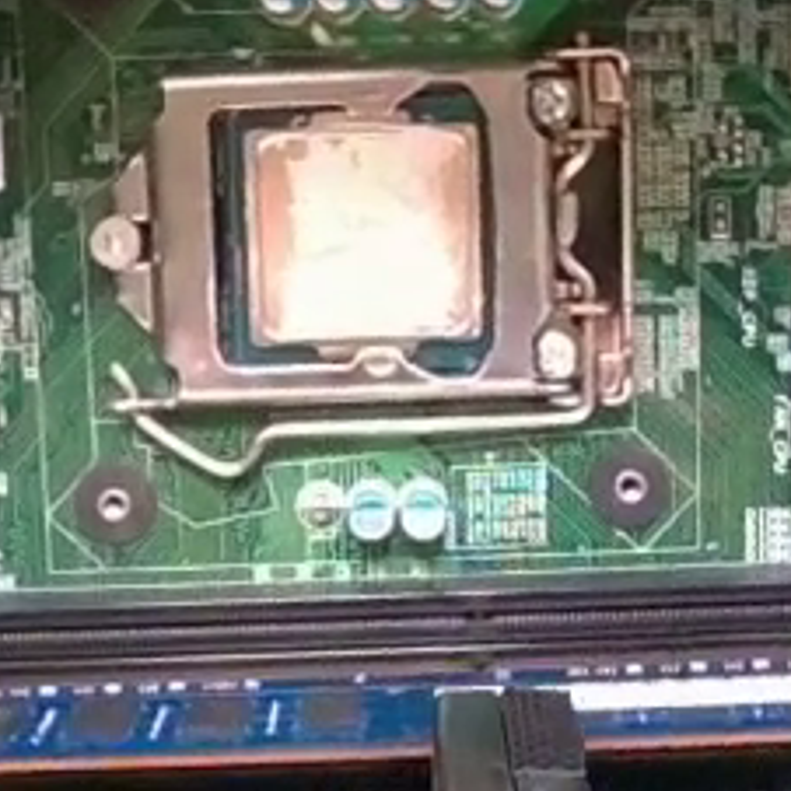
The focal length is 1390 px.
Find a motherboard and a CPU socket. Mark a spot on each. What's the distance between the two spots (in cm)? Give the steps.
Motherboard: pixel (229, 68), depth ≈ 19.3 cm
CPU socket: pixel (393, 246), depth ≈ 19.3 cm
Gap in the image plane ≈ 3.4 cm
Depth gap = 19.3 − 19.3 = 0.0 cm
Total distance = √(gap in the image plane² + depth gap²) = √(3.4² + 0.0²) = 3.4 cm
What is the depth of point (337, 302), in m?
0.194
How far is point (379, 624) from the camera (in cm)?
19.9
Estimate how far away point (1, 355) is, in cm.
19.9
